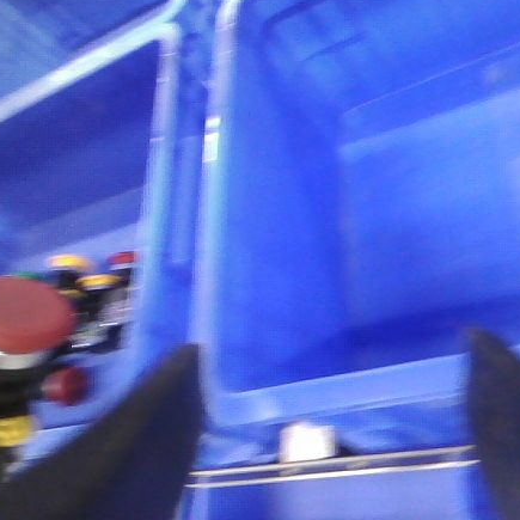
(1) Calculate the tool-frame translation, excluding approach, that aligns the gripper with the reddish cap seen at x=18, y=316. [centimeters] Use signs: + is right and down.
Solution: [-10.8, +3.3]
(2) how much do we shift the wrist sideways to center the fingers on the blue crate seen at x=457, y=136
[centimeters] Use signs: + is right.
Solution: +10.8
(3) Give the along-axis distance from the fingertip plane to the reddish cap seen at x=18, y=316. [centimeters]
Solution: 8.4
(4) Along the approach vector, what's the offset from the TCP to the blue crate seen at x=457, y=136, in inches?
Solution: 14.5
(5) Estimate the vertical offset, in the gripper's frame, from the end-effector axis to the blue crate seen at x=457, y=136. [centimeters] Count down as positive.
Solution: +3.2
